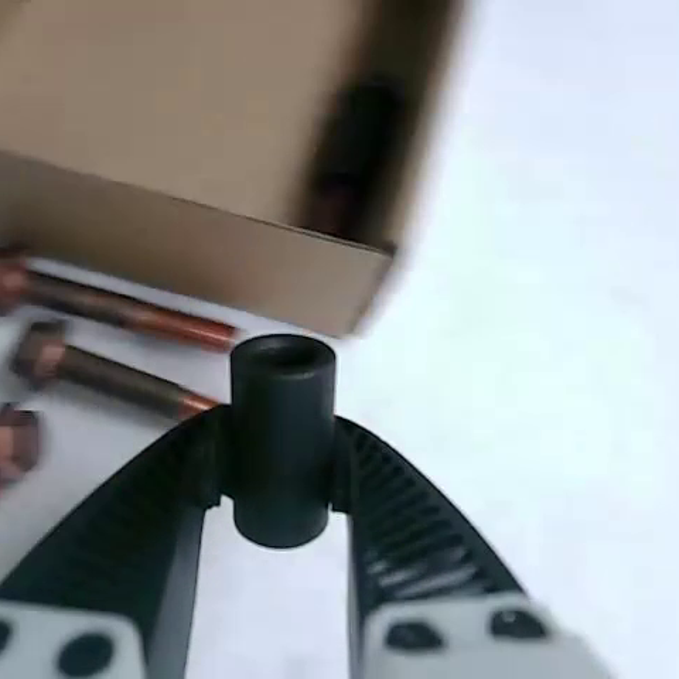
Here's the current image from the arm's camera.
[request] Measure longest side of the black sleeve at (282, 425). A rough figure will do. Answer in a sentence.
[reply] I make the black sleeve at (282, 425) about 4 cm.
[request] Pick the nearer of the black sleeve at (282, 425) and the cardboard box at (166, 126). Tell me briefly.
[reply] Going with the black sleeve.
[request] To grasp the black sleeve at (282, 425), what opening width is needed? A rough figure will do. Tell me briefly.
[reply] The black sleeve at (282, 425): about 2 cm.
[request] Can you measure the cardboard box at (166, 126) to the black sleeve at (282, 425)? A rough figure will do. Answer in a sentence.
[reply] I'd say 13 cm.
